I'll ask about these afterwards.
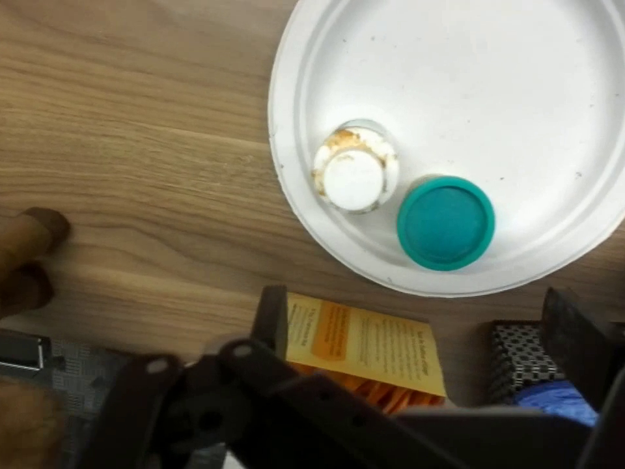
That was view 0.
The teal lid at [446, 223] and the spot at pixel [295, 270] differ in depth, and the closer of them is the teal lid at [446, 223].
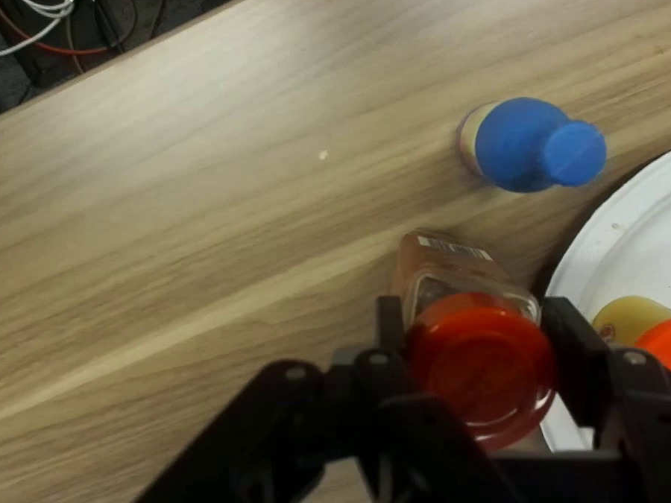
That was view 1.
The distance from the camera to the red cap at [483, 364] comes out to 14.7 centimetres.
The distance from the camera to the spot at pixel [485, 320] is 14.6 centimetres.
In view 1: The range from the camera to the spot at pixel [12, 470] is 30.4 centimetres.
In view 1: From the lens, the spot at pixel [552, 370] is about 14.7 centimetres away.
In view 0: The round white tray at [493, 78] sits 27.4 centimetres from the camera.
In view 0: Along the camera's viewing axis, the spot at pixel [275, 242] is 32.3 centimetres out.
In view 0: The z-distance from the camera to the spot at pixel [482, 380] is 33.4 centimetres.
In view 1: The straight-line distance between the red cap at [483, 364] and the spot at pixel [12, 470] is 27.7 centimetres.
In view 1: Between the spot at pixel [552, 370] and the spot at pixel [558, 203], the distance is 12.4 centimetres.
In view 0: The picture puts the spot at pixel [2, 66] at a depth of 31.0 centimetres.
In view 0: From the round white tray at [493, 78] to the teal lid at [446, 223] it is 9.2 centimetres.
